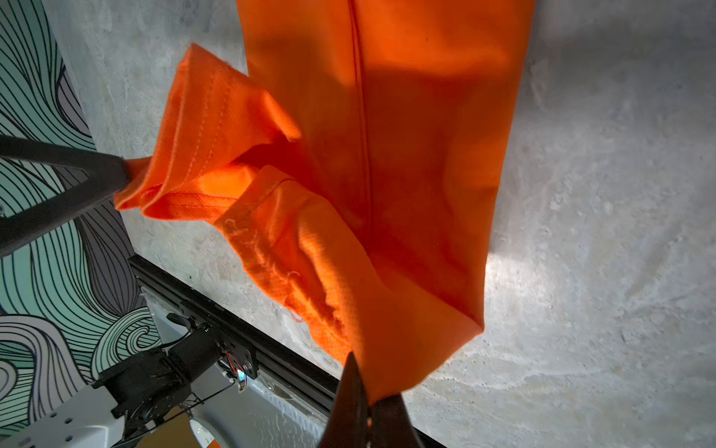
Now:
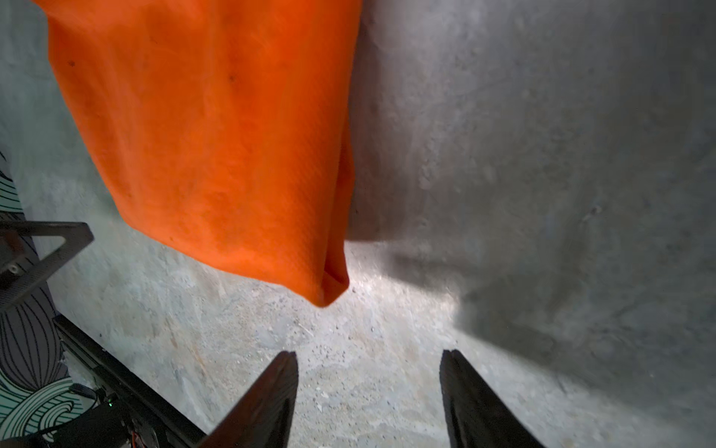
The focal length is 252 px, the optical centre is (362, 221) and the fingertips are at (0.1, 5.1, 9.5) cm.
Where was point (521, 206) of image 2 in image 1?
[625, 230]
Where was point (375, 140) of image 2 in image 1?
[520, 171]
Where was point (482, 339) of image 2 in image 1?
[572, 306]
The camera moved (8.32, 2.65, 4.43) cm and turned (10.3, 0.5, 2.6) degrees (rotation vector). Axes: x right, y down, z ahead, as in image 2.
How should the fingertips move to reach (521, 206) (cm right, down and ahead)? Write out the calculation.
Same point in image 1: (625, 230)
Lens distortion: small
With the camera's turn undone = (625, 230) rotated by (-10.3, -0.5, -2.6) degrees = (626, 264)
Disparity in x = 626 - 521 = 105 px
Pixels from centre = 626 - 362 = 264 px
Depth = (focal length * move right - pixels from centre * move ahead) / disparity = (252 * 8.32 - 264 * 4.43) / 105 = (2096.64 - 1169.52) / 105 = 927.12 / 105 = 8.8 cm
Right of the camera = (x - centre x) * depth / focal length = (521 - 362) * 8.8 / 252 = 5.6 cm
Down from the camera = (y - centre y) * depth / focal length = (206 - 221) * 8.8 / 252 = -0.5 cm
From the fingertips = (right, down, depth) - fingertips = (5.6, -0.5, 8.8) - (0.1, 5.1, 9.5) = (5.5, -5.6, -0.7) cm
Is that point where the fingertips would close? no
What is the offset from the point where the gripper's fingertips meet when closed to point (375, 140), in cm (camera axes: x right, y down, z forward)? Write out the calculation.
Same point in image 1: (520, 171)
Lens distortion: small
With the camera's turn undone = (520, 171) rotated by (-10.3, -0.5, -2.6) degrees = (512, 210)
Disparity in x = 512 - 375 = 137 px
Pixels from centre = 512 - 362 = 150 px
Depth = (focal length * move right - pixels from centre * move ahead) / disparity = (252 * 8.32 - 150 * 4.43) / 137 = (2096.64 - 664.5) / 137 = 1432.14 / 137 = 10.5 cm
Right of the camera ~ 0.5 cm
Down from the camera ~ -3.1 cm
From the fingertips = (right, down, depth) - fingertips = (0.5, -3.1, 10.5) - (0.1, 5.1, 9.5) = (0.4, -8.2, 1.0) cm
Is that point where the fingertips would close? no
